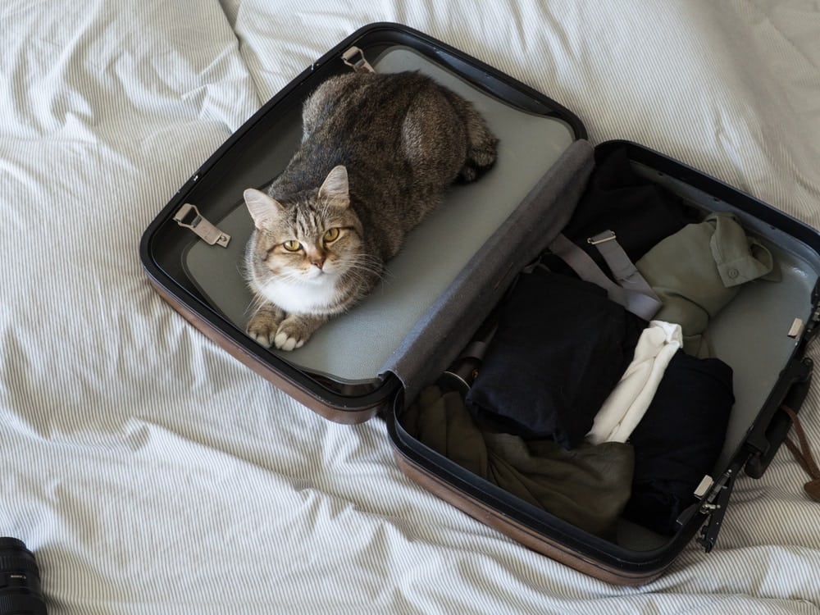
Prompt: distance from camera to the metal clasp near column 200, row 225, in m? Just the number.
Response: 1.44

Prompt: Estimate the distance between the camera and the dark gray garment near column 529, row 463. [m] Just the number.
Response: 1.34

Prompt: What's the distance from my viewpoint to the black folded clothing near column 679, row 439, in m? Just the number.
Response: 1.34

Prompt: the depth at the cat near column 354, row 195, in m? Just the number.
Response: 1.44

